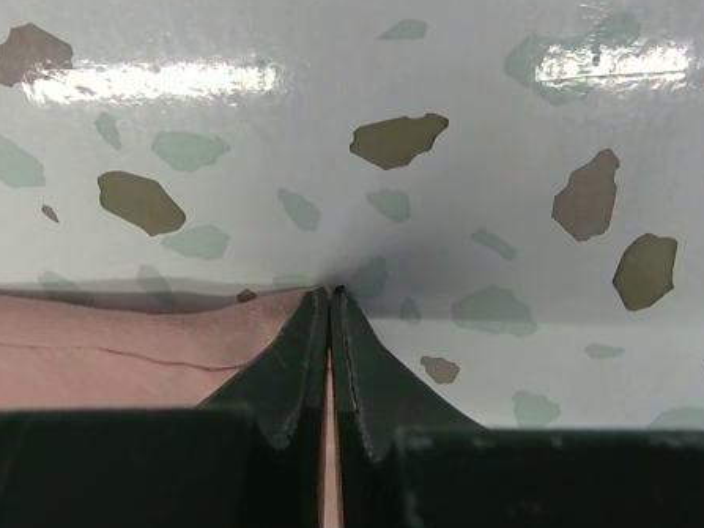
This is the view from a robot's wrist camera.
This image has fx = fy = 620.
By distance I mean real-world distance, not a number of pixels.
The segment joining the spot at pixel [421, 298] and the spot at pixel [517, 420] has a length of five centimetres.
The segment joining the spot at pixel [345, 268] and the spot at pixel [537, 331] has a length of five centimetres.
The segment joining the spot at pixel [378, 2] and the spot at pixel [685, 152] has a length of six centimetres.
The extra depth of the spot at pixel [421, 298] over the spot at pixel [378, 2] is four centimetres.
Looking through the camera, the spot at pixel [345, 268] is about fourteen centimetres away.
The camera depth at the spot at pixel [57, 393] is nineteen centimetres.
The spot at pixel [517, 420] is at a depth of seventeen centimetres.
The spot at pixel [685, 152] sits twelve centimetres from the camera.
